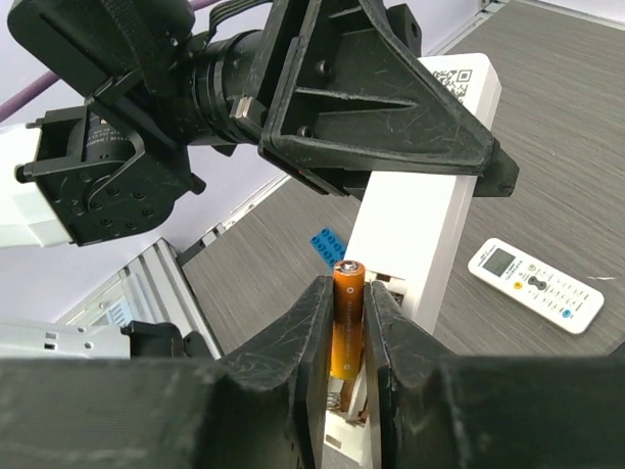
Of the spot at (464, 233) and the orange battery located at (348, 330), the one sitting further away is the spot at (464, 233).
Of the shorter white remote located at (536, 284) and the remote control located at (431, 218), the one sitting further away is the shorter white remote.
Of the spot at (562, 230) and the spot at (424, 114), the one sitting further away is the spot at (562, 230).
Of the spot at (235, 52) and the spot at (151, 288), the one sitting further away is the spot at (151, 288).
Of the spot at (545, 246) and the spot at (240, 337), the one sitting further away is the spot at (240, 337).
